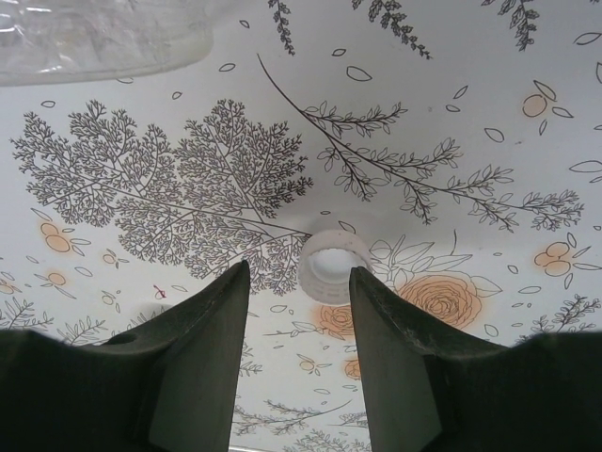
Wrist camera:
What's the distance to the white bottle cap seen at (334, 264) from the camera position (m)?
0.153 m

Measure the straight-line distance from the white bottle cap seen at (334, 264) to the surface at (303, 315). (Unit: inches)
1.7 in

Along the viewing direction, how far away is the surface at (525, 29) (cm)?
10.9 cm

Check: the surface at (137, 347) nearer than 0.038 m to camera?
Nope

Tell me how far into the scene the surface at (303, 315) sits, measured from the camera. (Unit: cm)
18.1 cm

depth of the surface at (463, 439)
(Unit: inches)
2.1 in

